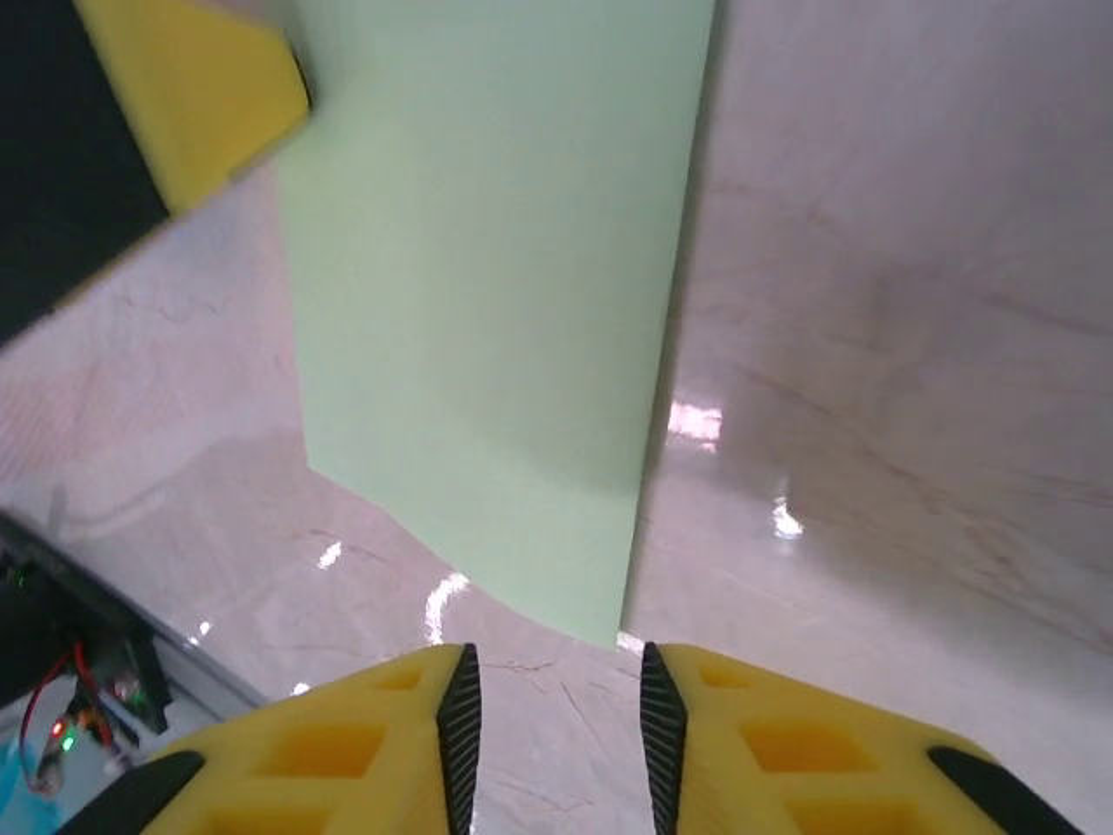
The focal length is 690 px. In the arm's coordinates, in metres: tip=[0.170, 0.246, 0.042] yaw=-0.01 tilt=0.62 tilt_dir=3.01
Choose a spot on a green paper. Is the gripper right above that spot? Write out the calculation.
Green paper: at (484, 174)
Going straight down, the gripper lands at: (676, 554)
Gap right in the image ≈ -0.038 m
Gap up in the image ≈ 0.063 m
Image right, in the arm's axes = (cos(yaw), sin(yaw)) = (cos(-0.01), sin(-0.01)) = (1.000, -0.010)
Image up, in the arm's axes = (-sin(yaw), cos(yaw)) = (0.010, 1.000)
Move = gap right · image right + gap up · image up = -0.038 · (1.000, -0.010) + 0.063 · (0.010, 1.000) = (-0.037, 0.063) m
New position = tip + move = (0.170, 0.246) + (-0.037, 0.063) = (0.133, 0.309) m
Length of the move = √((-0.037)² + 0.063²) = 0.073 m
Lined up (within 0.02 m)? 0.073 ≥ 0.02, so no
